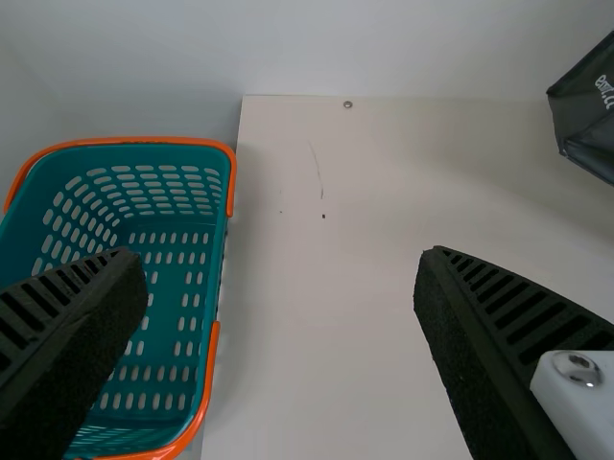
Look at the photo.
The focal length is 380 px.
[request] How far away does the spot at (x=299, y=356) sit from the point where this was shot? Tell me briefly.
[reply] That's 42.1 cm.
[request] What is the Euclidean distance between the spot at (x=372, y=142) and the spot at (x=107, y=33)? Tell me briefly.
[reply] approx 40.6 cm
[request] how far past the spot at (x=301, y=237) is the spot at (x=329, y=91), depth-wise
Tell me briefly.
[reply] 11.3 cm behind.
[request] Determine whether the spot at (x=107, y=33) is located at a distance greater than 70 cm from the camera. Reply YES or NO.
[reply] NO
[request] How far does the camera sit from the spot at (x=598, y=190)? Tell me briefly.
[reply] Roughly 52.9 cm.
